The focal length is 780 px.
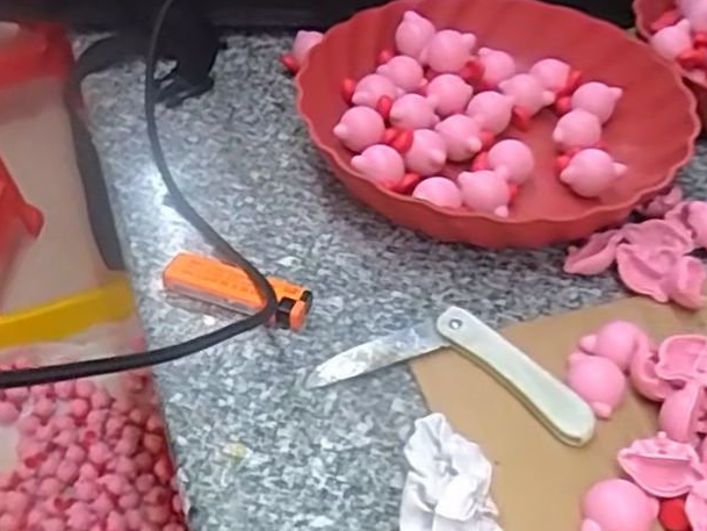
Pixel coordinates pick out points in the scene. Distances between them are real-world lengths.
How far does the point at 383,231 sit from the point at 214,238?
0.333ft

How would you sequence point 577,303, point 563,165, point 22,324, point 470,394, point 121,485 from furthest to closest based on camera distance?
point 22,324
point 121,485
point 563,165
point 577,303
point 470,394

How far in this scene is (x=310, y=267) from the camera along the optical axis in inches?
17.86

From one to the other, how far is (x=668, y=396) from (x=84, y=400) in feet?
3.50

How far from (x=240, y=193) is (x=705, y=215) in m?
0.28

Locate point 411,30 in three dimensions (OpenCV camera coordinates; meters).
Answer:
(0.042, -0.166, 0.562)

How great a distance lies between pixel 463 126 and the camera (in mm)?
508

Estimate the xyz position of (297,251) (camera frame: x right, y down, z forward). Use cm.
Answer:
(-3.3, -0.8, 46.4)

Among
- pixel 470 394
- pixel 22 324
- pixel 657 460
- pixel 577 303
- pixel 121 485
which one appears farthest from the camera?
pixel 22 324

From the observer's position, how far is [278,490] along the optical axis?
0.35m

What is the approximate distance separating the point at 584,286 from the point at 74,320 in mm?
1059

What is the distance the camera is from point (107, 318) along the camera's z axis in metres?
1.32

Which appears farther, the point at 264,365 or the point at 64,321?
the point at 64,321

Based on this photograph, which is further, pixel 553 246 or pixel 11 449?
pixel 11 449

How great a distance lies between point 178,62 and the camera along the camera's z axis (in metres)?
0.60

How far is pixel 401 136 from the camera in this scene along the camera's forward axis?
0.49m

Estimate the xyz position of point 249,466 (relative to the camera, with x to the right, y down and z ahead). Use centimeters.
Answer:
(-4.8, 9.3, 36.0)

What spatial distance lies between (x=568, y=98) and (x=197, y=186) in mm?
260

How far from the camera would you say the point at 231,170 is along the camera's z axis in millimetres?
520

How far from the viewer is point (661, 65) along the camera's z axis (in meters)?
0.51

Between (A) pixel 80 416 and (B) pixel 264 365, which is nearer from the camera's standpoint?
(B) pixel 264 365

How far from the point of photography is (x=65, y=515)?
1103mm

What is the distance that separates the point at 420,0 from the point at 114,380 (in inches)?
35.94
